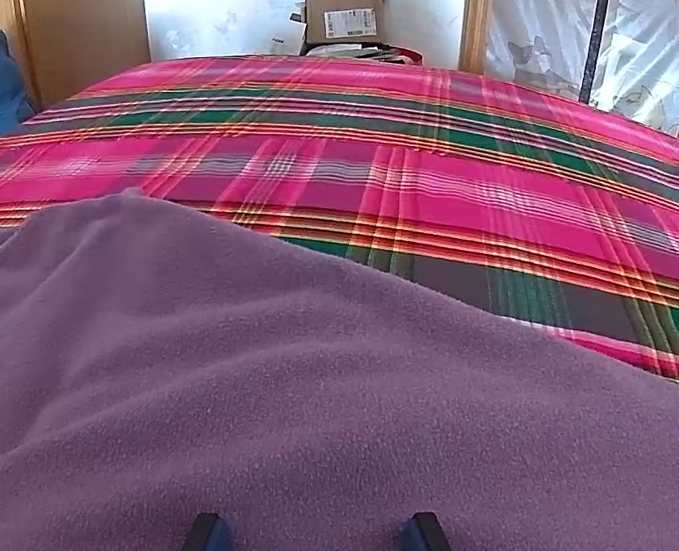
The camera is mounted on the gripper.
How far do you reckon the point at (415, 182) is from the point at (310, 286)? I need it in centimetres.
14.6 cm
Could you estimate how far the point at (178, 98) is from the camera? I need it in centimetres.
44.3 cm
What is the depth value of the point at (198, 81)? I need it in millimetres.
501 mm
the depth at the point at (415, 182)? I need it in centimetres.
29.0 cm
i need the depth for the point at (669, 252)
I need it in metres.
0.260 m
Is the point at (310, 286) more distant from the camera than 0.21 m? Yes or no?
no
